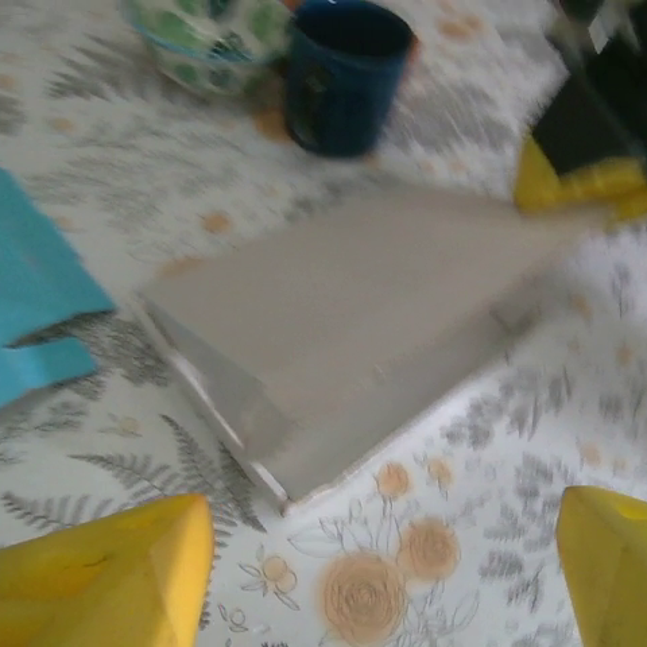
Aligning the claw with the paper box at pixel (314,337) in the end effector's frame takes 0.03m left and 0.02m down.
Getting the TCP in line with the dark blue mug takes 0.02m left and 0.09m up.
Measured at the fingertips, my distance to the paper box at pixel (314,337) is 0.12m.
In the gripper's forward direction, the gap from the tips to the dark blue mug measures 0.38m.
